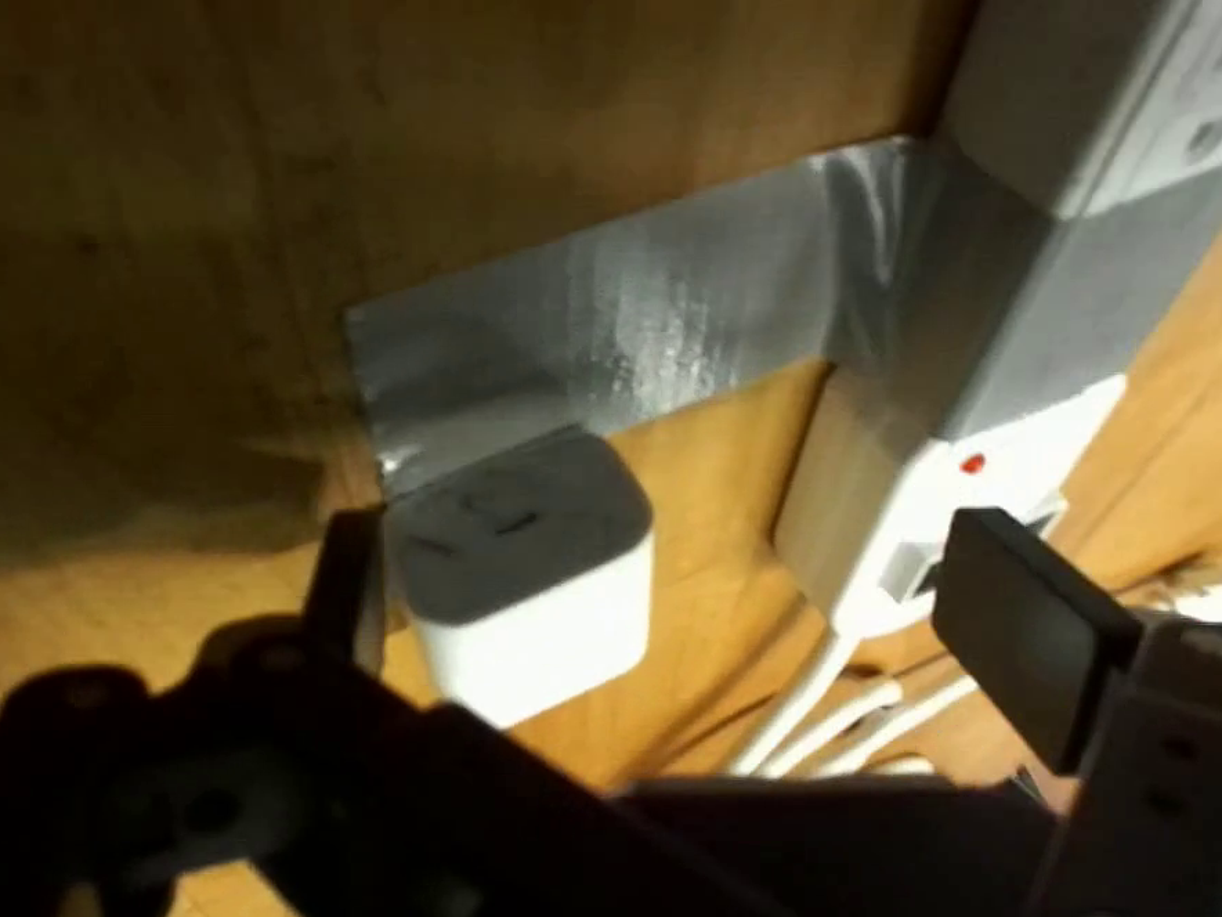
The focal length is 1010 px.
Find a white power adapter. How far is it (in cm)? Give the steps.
Location: (523, 537)
Edges: (417, 626), (651, 527)
Span in pixels = √((651 − 417)² + (626 − 527)²) = 254 px
True span ≈ 3.9 cm
Depth = focal length × true span ÷ span in pixels = 1010 × 3.9 ÷ 254 = 15.5 cm
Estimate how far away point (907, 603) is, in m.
0.210
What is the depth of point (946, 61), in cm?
14.7
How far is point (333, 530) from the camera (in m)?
0.141
